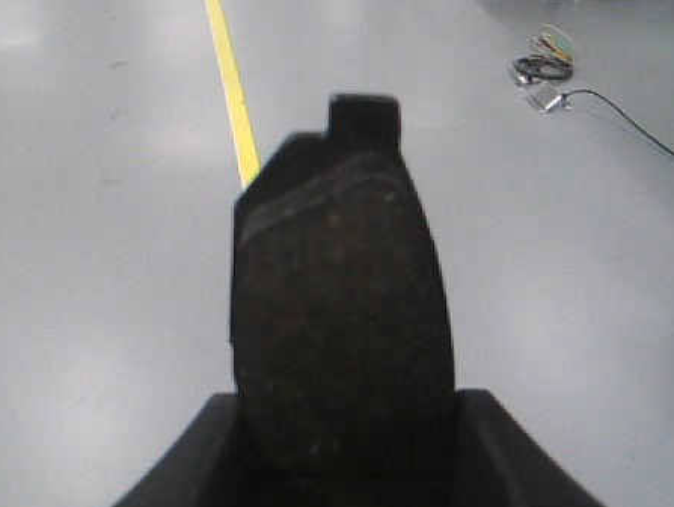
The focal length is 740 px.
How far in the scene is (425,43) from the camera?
262.0cm

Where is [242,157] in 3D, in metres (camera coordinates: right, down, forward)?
(-0.255, -0.256, 1.993)

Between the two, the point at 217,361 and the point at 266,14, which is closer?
the point at 217,361

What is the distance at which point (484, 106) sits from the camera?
226.9 centimetres

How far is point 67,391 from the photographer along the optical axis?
135.9 cm

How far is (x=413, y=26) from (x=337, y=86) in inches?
22.27

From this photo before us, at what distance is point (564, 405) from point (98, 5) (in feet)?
7.500

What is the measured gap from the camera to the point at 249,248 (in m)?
0.115

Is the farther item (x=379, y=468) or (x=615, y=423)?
(x=615, y=423)

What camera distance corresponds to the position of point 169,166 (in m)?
1.954

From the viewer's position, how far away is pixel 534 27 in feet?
9.025

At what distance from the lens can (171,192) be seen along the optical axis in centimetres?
185.9

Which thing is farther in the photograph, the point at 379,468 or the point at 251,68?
the point at 251,68

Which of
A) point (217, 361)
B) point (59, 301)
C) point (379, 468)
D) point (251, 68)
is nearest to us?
point (379, 468)

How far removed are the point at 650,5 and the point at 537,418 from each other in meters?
2.261

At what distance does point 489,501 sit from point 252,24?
9.022 feet

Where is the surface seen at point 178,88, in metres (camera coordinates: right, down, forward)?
(-0.487, -0.507, 2.297)

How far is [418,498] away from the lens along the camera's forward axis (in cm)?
13.4

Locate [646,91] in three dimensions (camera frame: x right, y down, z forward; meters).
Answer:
(0.990, -0.520, 2.377)

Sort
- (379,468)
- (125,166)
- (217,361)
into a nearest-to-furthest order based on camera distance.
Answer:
1. (379,468)
2. (217,361)
3. (125,166)

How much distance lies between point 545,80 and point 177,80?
3.874ft

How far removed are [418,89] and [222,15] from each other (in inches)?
34.13

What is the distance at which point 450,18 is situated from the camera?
9.191ft
